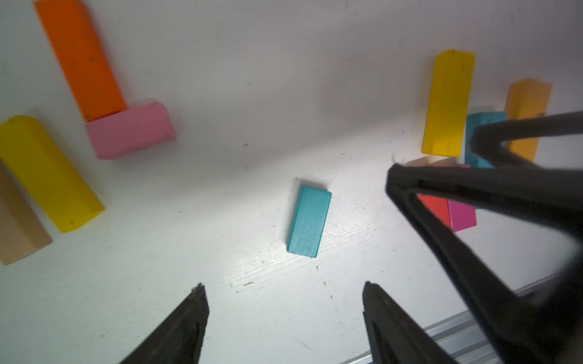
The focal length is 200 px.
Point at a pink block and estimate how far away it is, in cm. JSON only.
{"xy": [136, 128], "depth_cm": 15.5}
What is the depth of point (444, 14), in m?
0.18
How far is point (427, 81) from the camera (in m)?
0.19
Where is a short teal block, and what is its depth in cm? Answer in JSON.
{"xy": [310, 210], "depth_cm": 18.4}
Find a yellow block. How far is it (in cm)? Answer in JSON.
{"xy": [454, 62], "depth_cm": 17.8}
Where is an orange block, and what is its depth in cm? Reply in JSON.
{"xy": [65, 19], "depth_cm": 14.8}
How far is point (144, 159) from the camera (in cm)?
17.2
